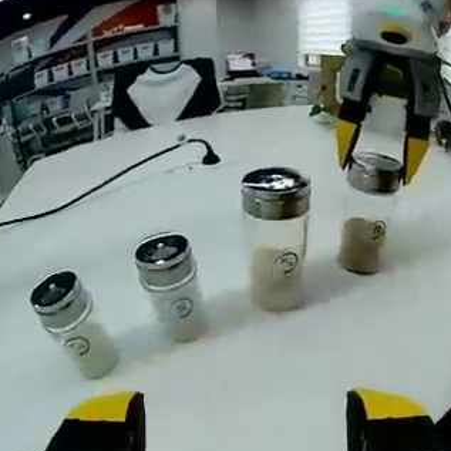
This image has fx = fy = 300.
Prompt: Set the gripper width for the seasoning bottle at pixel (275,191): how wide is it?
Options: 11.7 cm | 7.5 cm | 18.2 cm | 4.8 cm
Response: 4.8 cm

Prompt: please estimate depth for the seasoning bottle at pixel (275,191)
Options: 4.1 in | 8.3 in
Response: 8.3 in

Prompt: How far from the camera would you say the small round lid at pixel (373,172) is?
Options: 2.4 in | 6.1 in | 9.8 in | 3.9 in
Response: 9.8 in

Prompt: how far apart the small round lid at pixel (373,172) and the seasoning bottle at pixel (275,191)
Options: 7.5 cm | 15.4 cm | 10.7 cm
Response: 10.7 cm

